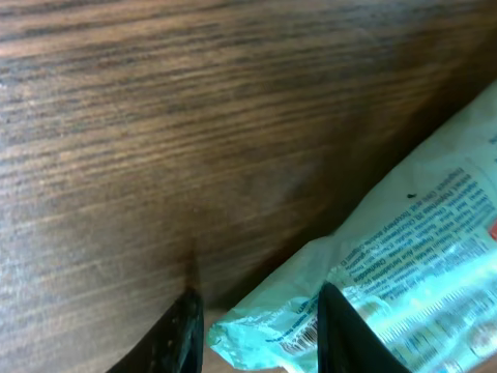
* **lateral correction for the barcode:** right
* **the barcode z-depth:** 10 cm
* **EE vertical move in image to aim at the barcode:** down
